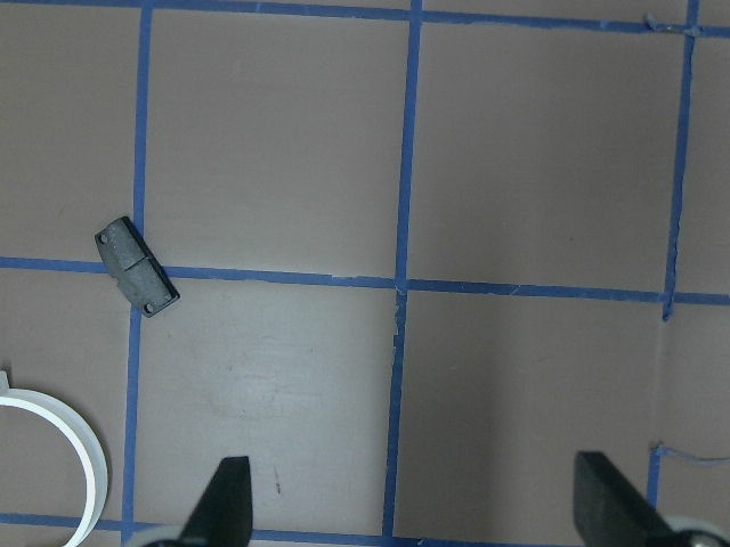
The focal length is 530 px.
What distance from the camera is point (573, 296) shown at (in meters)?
0.480

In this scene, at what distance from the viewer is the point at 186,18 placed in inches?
18.58

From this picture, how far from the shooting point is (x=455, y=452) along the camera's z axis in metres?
0.487

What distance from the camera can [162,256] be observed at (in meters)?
0.481

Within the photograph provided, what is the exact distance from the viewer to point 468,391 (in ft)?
1.589

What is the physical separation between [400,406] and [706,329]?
28.7 centimetres

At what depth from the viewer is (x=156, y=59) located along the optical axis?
47.4 cm

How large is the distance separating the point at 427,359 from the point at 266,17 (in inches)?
13.38

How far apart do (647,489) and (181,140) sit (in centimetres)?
53.2

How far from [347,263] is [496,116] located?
188 millimetres

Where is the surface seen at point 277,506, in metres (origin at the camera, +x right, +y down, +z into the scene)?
(-0.083, 0.214, 0.489)

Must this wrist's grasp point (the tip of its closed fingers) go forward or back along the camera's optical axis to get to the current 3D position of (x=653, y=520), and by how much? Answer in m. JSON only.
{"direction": "back", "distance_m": 0.049}

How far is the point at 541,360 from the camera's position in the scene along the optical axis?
1.584 ft

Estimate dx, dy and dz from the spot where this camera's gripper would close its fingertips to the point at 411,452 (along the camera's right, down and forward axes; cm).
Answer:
(2.7, 10.6, 32.6)

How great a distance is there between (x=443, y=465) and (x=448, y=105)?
32.8cm

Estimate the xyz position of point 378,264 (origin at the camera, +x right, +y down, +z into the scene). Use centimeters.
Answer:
(0.9, -1.0, 48.0)

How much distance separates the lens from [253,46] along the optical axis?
47.3 cm

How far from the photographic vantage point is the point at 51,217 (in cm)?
48.0

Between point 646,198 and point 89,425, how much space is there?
1.799 feet

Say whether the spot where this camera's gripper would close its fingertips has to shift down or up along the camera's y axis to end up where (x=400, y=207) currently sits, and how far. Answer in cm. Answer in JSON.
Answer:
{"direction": "up", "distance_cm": 11.9}

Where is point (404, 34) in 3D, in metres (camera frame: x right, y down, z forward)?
(0.032, -0.215, 0.472)

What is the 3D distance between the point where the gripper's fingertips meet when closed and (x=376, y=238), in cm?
33.2
